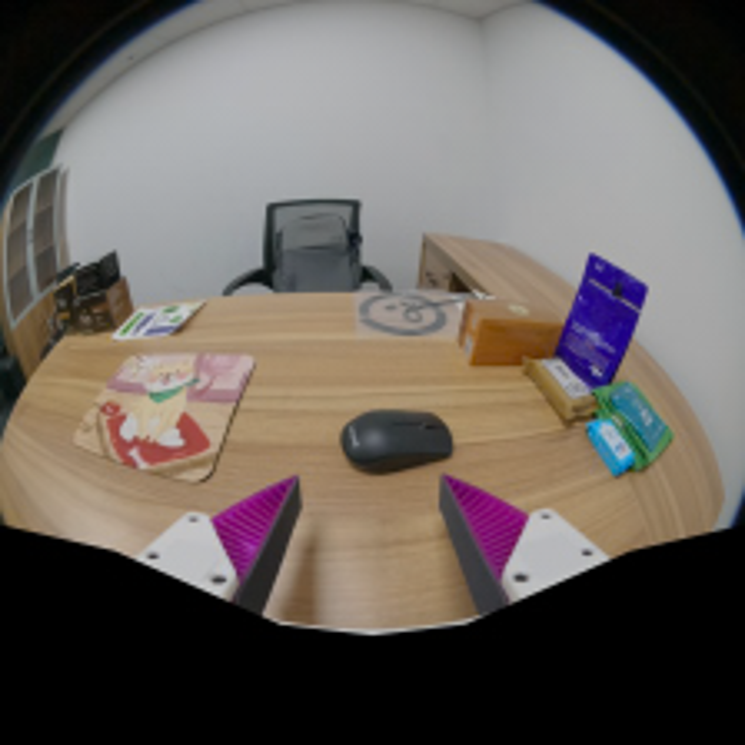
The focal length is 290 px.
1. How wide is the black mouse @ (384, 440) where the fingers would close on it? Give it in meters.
approximately 0.056 meters
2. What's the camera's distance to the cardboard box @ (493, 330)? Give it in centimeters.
approximately 36.8 centimeters
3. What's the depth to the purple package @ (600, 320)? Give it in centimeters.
approximately 34.0 centimeters
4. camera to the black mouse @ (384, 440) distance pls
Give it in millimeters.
approximately 253 millimeters
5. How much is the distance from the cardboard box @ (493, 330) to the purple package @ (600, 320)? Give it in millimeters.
approximately 190 millimeters
